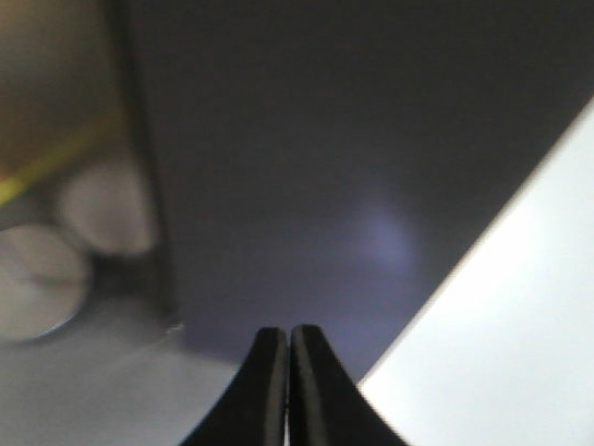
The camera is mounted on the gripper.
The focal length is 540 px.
### Which is nearest the camera out of point [274, 264] and point [535, 165]? Tell me briefly.
Should be point [535, 165].

### Based on this photo, what's the distance between point [558, 376] and point [274, 264]? Tell me briefly.
I get 93.8 cm.

### How far from the camera would you say point [558, 376] is? Tell me briefly.
About 130.1 cm from the camera.

### Give me the depth of point [145, 129]. Tell me briefly.
Point [145, 129] sits about 54.1 cm away.

### Find the distance between point [143, 286] and the camera. Tell me briefly.
About 103.0 cm from the camera.

### dist point [535, 165] to point [397, 314]? Tell me briefly.
It's about 31.1 cm.

